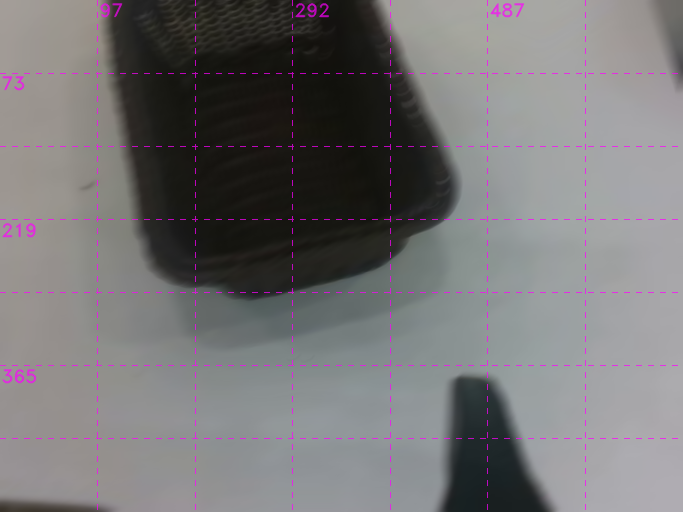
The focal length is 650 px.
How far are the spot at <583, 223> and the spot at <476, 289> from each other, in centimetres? 10.7
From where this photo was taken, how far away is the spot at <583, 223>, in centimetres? 50.7
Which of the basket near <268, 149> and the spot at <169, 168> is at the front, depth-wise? spot at <169, 168>
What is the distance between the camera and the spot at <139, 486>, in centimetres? 40.3
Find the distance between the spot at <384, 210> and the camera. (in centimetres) 49.3
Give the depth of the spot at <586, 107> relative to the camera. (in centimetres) 57.1
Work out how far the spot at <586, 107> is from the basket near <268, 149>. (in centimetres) 27.9
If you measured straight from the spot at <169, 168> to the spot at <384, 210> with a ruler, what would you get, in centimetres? 16.1
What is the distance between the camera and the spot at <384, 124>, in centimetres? 46.4
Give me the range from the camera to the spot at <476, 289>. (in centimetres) 47.6
